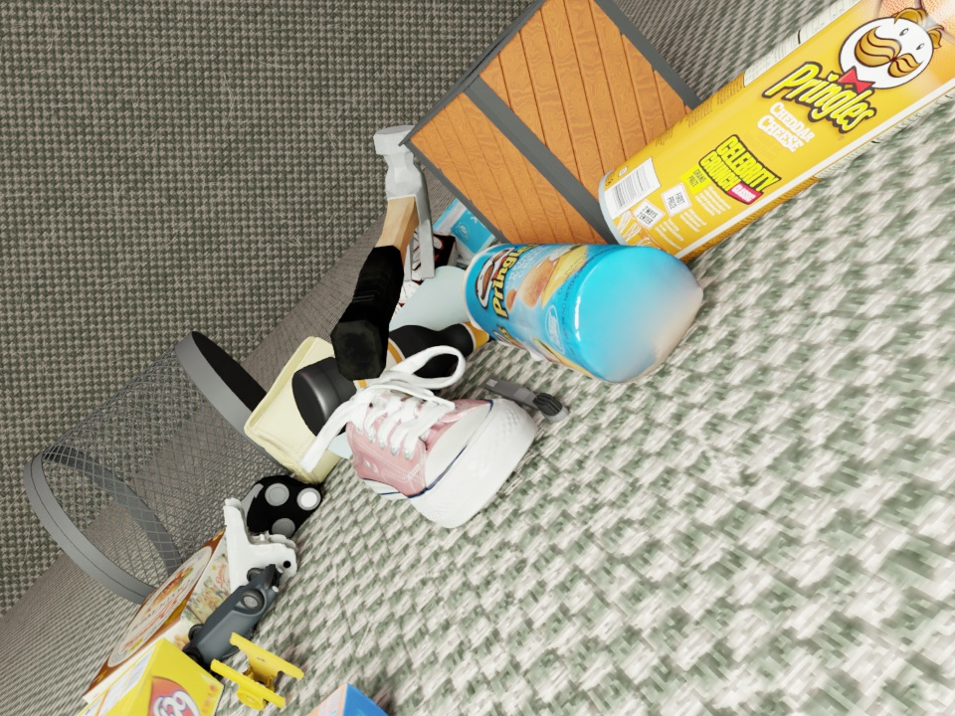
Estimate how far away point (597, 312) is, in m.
0.522
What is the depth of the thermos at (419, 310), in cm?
81.0
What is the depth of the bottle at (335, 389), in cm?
73.2
